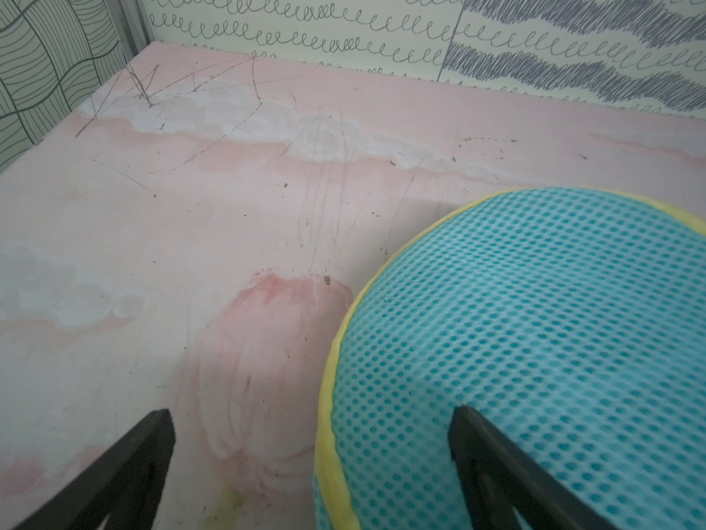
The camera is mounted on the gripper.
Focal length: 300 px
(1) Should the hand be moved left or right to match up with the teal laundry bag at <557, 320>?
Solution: Right.
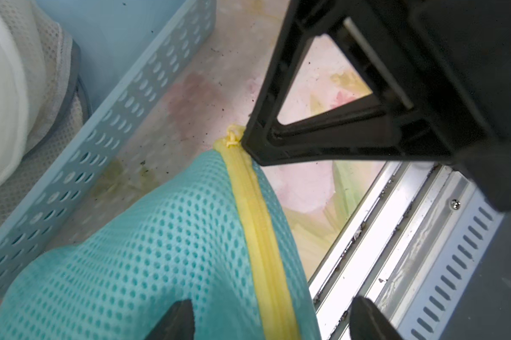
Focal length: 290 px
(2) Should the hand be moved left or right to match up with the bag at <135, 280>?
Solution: Left.
